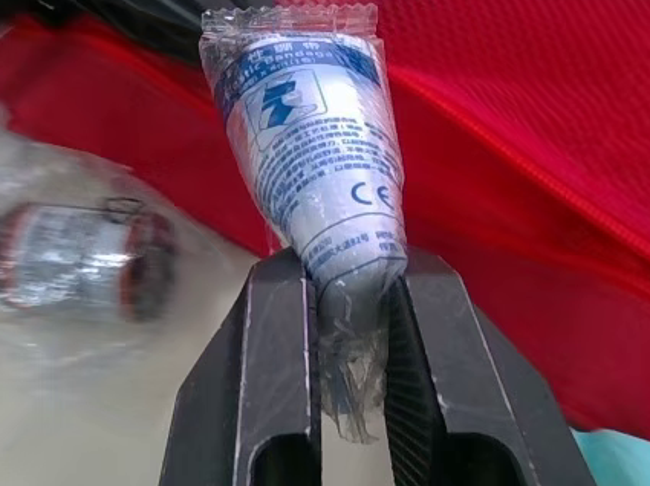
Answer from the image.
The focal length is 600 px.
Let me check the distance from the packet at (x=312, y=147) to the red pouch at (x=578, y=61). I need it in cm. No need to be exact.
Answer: 13 cm
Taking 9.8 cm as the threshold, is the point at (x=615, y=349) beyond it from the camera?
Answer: yes
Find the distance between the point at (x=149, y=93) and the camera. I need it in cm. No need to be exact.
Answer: 17 cm
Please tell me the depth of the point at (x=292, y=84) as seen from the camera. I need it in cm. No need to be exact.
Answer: 10 cm
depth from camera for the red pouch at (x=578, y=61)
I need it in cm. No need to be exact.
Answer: 19 cm
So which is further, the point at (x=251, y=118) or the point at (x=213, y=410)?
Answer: the point at (x=251, y=118)
